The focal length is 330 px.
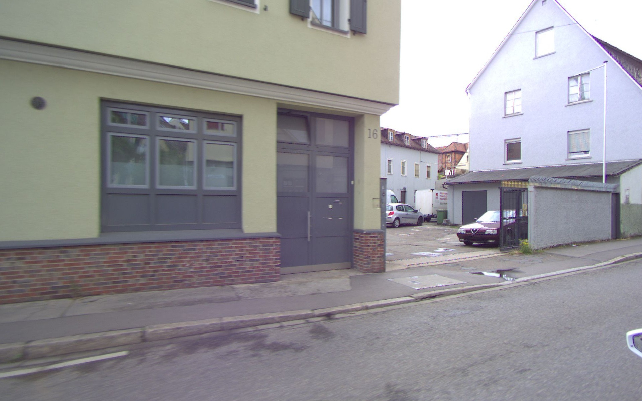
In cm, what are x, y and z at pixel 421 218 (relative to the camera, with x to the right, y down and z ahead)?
(675, 100, 2263)

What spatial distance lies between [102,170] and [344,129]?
4783 millimetres

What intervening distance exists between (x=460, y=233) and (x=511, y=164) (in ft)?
42.6

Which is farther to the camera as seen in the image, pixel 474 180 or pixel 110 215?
pixel 474 180

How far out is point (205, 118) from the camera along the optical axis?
5.91 m

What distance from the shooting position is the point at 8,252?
4536 mm

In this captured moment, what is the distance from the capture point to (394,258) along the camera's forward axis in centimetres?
907

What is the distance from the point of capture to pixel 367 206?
720 centimetres

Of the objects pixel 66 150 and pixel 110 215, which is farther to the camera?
pixel 110 215

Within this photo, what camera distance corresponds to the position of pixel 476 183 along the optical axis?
21301 mm

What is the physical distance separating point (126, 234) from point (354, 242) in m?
4.42

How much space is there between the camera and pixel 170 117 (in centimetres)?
583

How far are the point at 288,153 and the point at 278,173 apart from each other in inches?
18.2

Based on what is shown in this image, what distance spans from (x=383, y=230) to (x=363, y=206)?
2.37ft

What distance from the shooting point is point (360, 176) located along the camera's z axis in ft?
23.7

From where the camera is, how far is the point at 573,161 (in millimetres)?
19941

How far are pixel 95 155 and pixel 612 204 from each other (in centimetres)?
2027

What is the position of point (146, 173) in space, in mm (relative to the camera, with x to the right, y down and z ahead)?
(-2924, -464, 5438)

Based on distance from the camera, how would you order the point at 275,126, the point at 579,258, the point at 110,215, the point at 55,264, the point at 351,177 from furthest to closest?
the point at 579,258, the point at 351,177, the point at 275,126, the point at 110,215, the point at 55,264

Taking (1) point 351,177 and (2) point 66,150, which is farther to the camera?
(1) point 351,177

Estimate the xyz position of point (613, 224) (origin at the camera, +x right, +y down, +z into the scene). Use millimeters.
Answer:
(13806, 964, 15662)

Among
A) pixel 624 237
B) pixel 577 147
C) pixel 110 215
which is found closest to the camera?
pixel 110 215

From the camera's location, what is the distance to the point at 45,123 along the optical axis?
4756mm
